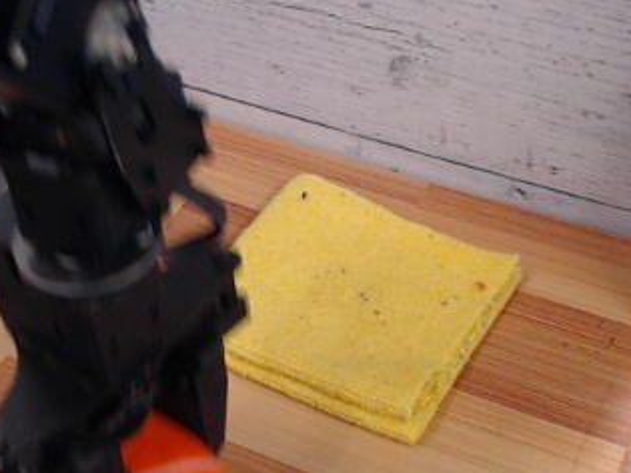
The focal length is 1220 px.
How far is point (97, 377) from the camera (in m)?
0.343
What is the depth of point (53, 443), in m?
0.349
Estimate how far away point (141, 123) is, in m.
0.304
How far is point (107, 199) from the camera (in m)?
0.298
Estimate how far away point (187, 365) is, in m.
0.375
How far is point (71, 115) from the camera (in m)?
0.303
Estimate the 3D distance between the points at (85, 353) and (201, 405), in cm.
6.1
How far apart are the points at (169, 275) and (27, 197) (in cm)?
7.7
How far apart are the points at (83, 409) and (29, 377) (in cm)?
2.1
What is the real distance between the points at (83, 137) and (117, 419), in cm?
10.2
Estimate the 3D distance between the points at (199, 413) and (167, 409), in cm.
1.9
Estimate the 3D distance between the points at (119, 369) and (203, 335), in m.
0.040
